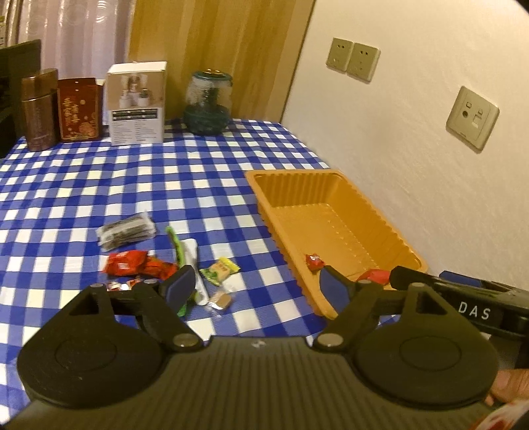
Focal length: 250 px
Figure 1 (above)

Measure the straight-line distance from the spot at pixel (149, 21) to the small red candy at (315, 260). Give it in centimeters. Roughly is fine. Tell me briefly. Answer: I get 67 centimetres.
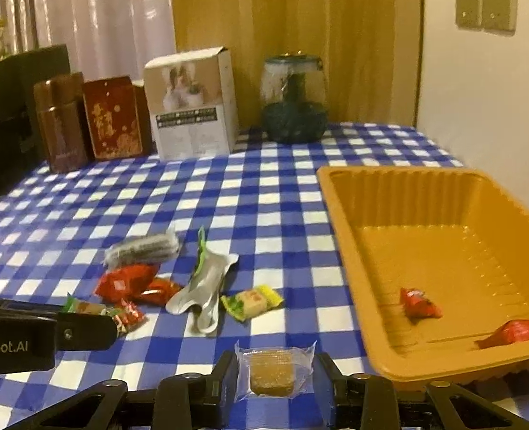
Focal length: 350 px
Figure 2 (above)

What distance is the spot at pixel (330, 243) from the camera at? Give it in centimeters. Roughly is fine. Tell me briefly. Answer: 38 centimetres.
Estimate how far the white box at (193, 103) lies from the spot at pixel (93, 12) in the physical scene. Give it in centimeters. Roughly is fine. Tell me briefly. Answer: About 121 centimetres apart.
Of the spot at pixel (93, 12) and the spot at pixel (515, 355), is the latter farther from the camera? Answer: no
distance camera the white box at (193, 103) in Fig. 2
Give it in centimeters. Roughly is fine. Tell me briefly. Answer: It's roughly 60 centimetres from the lens.
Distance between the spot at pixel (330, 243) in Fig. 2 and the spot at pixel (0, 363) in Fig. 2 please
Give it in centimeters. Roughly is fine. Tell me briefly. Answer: About 34 centimetres apart.
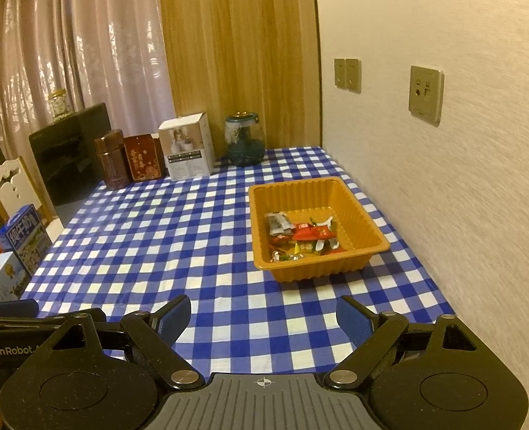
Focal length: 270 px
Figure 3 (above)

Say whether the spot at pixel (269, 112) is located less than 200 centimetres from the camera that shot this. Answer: yes
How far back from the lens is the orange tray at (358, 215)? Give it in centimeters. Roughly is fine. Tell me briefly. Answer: About 49 centimetres.
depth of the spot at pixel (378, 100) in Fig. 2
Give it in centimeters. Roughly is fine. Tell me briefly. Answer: 75 centimetres or so.
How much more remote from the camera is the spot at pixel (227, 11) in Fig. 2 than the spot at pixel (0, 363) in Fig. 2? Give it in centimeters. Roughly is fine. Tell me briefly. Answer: I'd say 56 centimetres.
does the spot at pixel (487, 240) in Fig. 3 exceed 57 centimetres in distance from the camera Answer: no
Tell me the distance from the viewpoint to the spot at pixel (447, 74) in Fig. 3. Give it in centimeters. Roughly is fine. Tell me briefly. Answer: 29 centimetres from the camera.
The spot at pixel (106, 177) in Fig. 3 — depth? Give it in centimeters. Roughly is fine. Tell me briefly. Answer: That's 83 centimetres.
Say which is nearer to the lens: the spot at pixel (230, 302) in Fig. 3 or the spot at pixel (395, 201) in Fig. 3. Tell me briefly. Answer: The nearer one is the spot at pixel (230, 302) in Fig. 3.
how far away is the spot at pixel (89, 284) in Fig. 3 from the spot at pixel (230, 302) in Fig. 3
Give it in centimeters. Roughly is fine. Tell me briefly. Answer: Straight line: 31 centimetres.
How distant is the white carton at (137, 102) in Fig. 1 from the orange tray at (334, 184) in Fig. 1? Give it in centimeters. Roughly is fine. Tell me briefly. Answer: Best guess: 47 centimetres.
